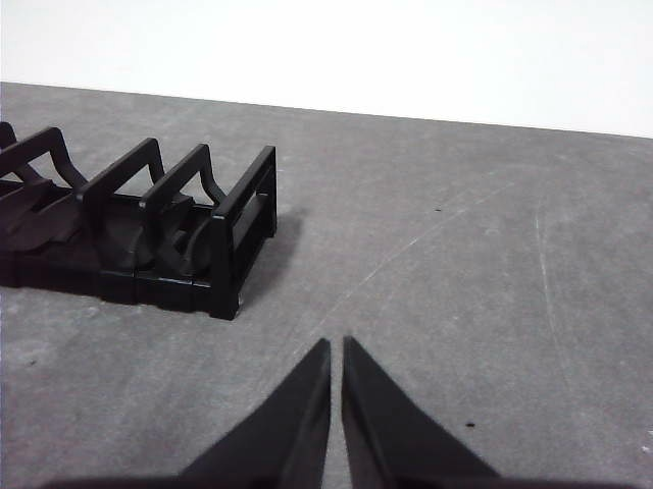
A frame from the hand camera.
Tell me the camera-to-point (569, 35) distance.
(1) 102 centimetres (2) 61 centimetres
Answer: 2
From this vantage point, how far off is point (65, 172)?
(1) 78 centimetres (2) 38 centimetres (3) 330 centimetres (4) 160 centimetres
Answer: 2
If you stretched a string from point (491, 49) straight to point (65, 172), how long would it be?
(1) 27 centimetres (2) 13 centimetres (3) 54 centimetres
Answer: 3
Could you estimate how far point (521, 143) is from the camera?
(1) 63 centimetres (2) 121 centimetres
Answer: 1
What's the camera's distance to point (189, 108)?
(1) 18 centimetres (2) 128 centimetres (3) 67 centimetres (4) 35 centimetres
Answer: 3
